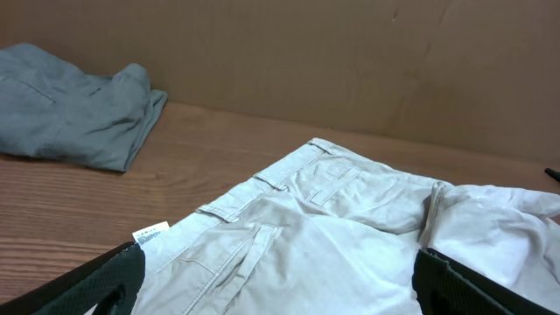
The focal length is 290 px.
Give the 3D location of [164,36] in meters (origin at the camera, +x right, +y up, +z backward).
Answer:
(-0.215, 0.224, -0.517)

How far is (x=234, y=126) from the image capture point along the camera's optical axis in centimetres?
55.3

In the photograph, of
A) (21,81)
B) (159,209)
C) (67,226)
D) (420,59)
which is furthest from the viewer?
(420,59)

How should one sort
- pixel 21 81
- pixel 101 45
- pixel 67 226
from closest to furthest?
pixel 67 226, pixel 21 81, pixel 101 45

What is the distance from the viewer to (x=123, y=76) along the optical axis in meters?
0.46

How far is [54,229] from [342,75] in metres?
0.53

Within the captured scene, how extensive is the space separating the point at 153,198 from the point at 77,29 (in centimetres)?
38.0

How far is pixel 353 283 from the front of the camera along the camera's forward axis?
266 millimetres

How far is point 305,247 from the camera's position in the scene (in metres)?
0.27

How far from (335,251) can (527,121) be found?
72.1 centimetres

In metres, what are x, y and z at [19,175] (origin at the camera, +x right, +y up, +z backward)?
(-0.304, -0.020, -0.326)

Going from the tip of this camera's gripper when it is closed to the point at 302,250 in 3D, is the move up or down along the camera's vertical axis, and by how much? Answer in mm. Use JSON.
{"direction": "down", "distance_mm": 53}

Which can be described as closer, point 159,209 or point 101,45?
point 159,209

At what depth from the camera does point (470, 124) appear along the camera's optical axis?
68.9cm

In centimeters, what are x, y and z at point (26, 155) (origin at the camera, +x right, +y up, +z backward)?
(-31.1, 0.4, -34.2)

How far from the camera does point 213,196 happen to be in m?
0.37

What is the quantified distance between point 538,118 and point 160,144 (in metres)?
0.87

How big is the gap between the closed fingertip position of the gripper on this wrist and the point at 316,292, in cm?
18.0

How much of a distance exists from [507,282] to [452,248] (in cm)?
5.7

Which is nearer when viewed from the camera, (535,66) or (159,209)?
(159,209)

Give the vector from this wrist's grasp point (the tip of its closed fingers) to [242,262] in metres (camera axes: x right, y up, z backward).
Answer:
(-0.035, -0.060, -0.162)

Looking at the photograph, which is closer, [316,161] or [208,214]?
[208,214]

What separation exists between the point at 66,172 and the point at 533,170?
3.167 ft

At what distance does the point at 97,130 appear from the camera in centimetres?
36.5

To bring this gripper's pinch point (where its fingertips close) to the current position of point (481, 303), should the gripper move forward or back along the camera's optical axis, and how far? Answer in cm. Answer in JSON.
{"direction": "back", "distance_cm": 3.0}

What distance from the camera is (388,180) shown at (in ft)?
1.45

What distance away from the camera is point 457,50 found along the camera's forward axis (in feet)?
1.92
